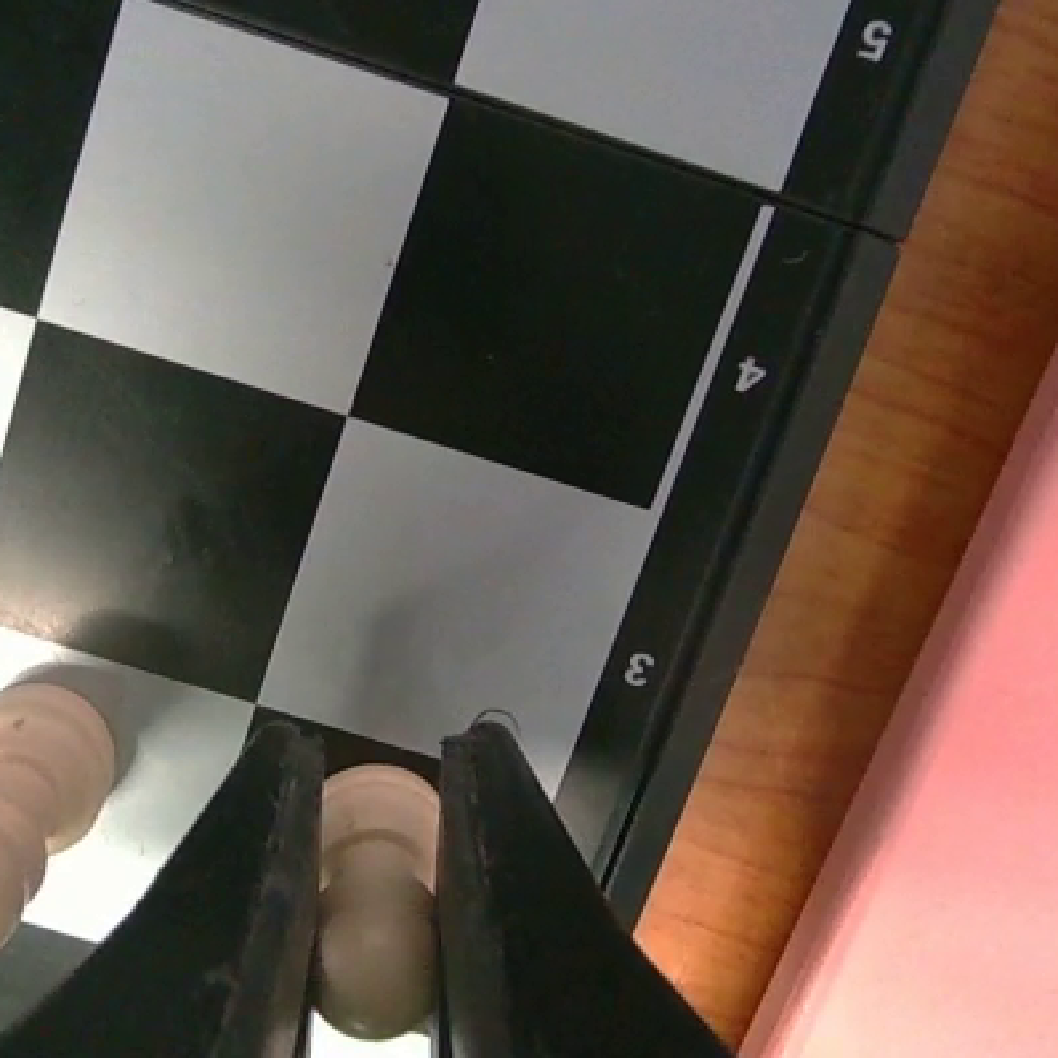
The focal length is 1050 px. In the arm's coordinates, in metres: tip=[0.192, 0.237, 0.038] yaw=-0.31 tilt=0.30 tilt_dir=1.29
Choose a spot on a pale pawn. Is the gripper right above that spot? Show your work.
Pale pawn: pixel (35, 758)
Spot straight below the gripper: (389, 728)
Gap right in the image ≈ -0.032 m
Gap up in the image ≈ 0.001 m
Image right, in the arm's axes = (cos(yaw), sin(yaw)) = (cos(-0.31), sin(-0.31)) = (0.952, -0.305)
Image up, in the arm's axes = (-sin(yaw), cos(yaw)) = (0.305, 0.952)
Move = gap right × image right + gap up × image up = -0.032 × (0.952, -0.305) + 0.001 × (0.305, 0.952) = (-0.030, 0.011) m
Target = tip + move = (0.192, 0.237) + (-0.030, 0.011) = (0.162, 0.248) m
Length of the move = √((-0.030)² + 0.011²) = 0.032 m
Lined up (within 0.02 m)? 0.032 ≥ 0.02, so no
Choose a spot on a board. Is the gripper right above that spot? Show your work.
Board: pixel (229, 261)
Spot straight below the gripper: (389, 728)
Gap right in the image ≈ -0.015 m
Gap up in the image ≈ 0.048 m
Image right, in the arm's axes = (cos(yaw), sin(yaw)) = (cos(-0.31), sin(-0.31)) = (0.952, -0.305)
Image up, in the arm's axes = (-sin(yaw), cos(yaw)) = (0.305, 0.952)
Move = gap right × image right + gap up × image up = -0.015 × (0.952, -0.305) + 0.048 × (0.305, 0.952) = (0.000, 0.050) m
Target = tip + move = (0.192, 0.237) + (0.000, 0.050) = (0.192, 0.287) m
Length of the move = √(0.000² + 0.050²) = 0.050 m
Lined up (within 0.02 m)? 0.050 ≥ 0.02, so no
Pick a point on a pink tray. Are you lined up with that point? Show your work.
Pink tray: pixel (1022, 891)
Spot straight below the gripper: (389, 728)
Gap right in the image ≈ 0.076 m
Gap up in the image ≈ -0.028 m
Image right, in the arm's axes = (cos(yaw), sin(yaw)) = (cos(-0.31), sin(-0.31)) = (0.952, -0.305)
Image up, in the arm's axes = (-sin(yaw), cos(yaw)) = (0.305, 0.952)
Move = gap right × image right + gap up × image up = 0.076 × (0.952, -0.305) + (-0.028) × (0.305, 0.952) = (0.064, -0.050) m
Target = tip + move = (0.192, 0.237) + (0.064, -0.050) = (0.256, 0.187) m
Length of the move = √(0.064² + (-0.050)²) = 0.081 m
Lined up (within 0.02 m)? 0.081 ≥ 0.02, so no
